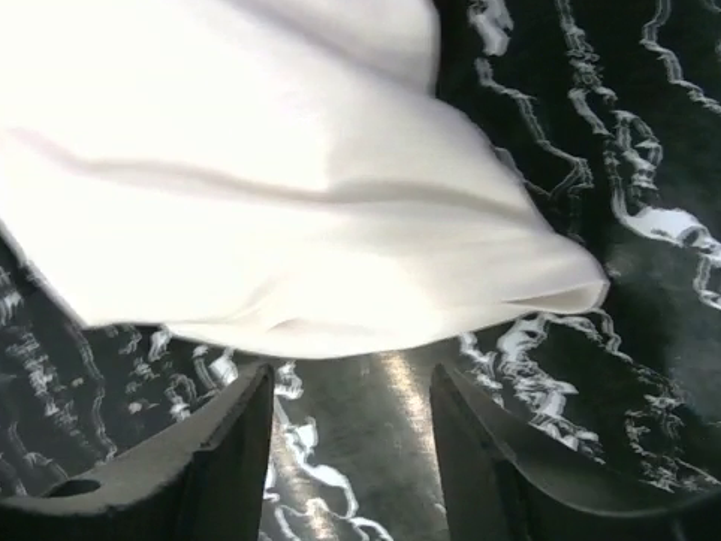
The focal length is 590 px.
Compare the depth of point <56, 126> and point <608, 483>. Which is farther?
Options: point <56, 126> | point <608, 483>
point <56, 126>
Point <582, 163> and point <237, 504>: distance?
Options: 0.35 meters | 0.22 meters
0.22 meters
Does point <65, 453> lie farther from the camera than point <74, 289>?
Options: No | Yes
Yes
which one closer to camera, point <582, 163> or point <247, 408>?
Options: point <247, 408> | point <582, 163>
point <247, 408>
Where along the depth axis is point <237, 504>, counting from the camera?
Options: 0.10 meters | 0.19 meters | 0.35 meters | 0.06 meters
0.10 meters
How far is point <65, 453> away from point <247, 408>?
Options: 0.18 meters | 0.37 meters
0.37 meters
